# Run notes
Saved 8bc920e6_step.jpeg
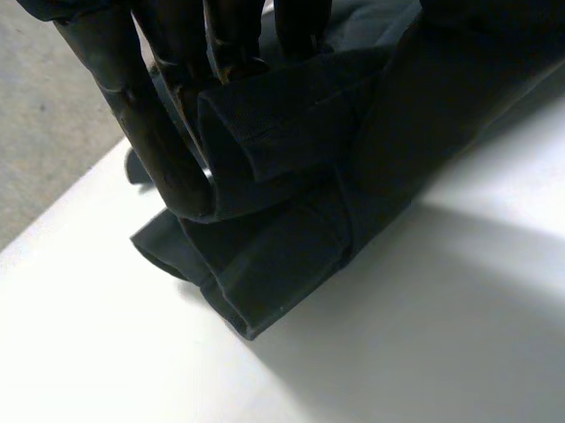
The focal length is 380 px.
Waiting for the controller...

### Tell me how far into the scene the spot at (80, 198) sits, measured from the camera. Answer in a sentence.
The estimated depth of the spot at (80, 198) from the camera is 48.0 cm.

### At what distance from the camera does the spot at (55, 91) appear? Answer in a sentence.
The distance from the camera to the spot at (55, 91) is 53.0 cm.

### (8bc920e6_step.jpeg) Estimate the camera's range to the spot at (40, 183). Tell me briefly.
The scene depth at the spot at (40, 183) is 55.0 cm.

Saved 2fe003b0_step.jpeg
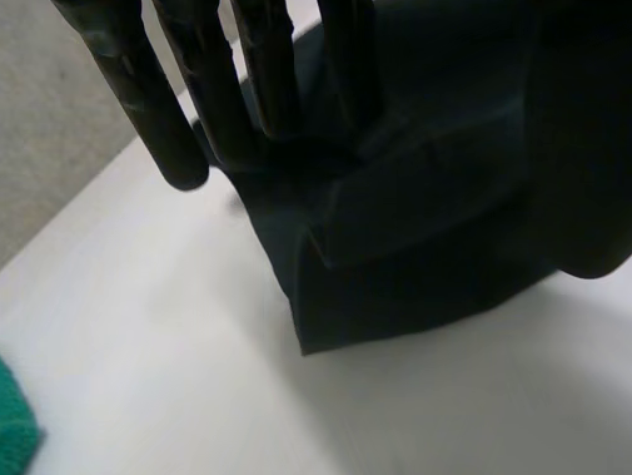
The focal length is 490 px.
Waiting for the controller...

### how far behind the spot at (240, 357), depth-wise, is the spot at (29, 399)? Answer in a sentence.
With the spot at (240, 357) set to zero depth, the spot at (29, 399) sits at 8.5 cm.

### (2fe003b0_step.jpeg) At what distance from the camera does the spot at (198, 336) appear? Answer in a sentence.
The estimated depth of the spot at (198, 336) from the camera is 25.0 cm.

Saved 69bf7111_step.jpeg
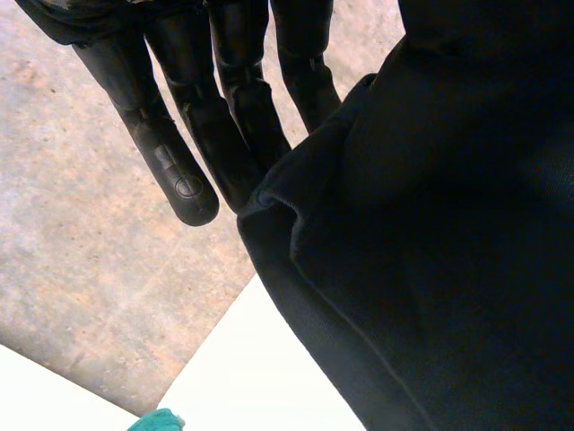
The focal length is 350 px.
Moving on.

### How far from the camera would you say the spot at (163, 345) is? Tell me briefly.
The spot at (163, 345) is at a depth of 53.8 cm.

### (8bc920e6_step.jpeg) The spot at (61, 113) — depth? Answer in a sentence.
The distance between the lens and the spot at (61, 113) is 54.1 cm.

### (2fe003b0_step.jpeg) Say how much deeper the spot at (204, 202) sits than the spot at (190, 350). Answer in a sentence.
How much farther the spot at (204, 202) is than the spot at (190, 350) from the camera: 11.2 cm.

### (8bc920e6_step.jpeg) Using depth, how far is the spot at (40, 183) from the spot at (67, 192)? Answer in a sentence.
The spot at (67, 192) lies at a distance from the spot at (40, 183) of about 3.8 cm.

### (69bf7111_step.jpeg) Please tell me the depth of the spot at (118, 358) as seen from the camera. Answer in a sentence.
As far as I can tell, the spot at (118, 358) is 52.8 cm from the camera.

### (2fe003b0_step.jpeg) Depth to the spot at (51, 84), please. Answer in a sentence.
The z-distance from the camera to the spot at (51, 84) is 56.5 cm.

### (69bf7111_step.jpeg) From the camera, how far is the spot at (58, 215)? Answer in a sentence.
From the lens, the spot at (58, 215) is about 48.6 cm away.

